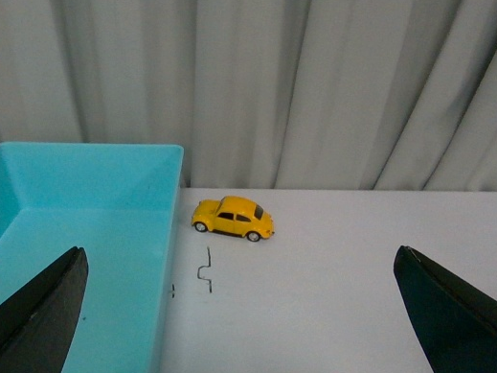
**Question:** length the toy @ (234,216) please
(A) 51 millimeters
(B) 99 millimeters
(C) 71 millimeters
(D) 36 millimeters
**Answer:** B

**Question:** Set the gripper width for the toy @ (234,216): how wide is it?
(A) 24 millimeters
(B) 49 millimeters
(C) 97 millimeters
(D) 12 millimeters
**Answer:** B

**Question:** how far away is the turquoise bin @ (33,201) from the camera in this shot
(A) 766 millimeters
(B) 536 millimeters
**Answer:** B

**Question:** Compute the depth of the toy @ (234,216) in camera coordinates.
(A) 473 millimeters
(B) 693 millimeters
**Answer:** A

